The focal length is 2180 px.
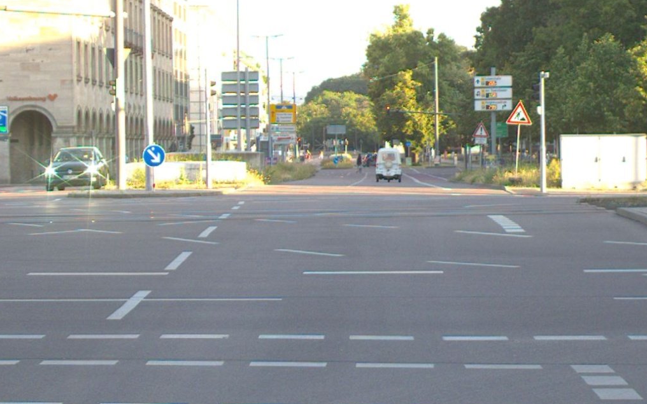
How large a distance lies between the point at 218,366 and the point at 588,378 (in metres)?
2.47

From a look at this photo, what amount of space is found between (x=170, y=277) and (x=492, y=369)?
848 cm

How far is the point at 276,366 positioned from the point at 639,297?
20.3 ft

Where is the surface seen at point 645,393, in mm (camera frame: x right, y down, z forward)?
(1945, 1153, 13168)

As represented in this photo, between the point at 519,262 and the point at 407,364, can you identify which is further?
the point at 519,262

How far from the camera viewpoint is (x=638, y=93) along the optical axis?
243 ft

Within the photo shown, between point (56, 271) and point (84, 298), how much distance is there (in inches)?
139

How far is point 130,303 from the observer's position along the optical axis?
19.3 meters

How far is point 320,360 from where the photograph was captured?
15.0m

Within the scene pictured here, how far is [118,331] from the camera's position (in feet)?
55.6

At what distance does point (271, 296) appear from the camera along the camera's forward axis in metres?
20.0

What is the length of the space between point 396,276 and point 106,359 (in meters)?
7.76

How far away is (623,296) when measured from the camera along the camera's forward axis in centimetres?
2004

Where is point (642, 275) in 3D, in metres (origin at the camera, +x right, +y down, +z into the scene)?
(3.26, 0.75, 22.23)

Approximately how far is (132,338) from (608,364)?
146 inches

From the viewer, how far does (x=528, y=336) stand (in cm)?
1666

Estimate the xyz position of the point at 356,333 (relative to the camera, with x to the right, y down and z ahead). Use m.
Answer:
(0.26, 1.01, 16.83)

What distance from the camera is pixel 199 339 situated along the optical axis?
642 inches

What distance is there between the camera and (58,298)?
19931mm
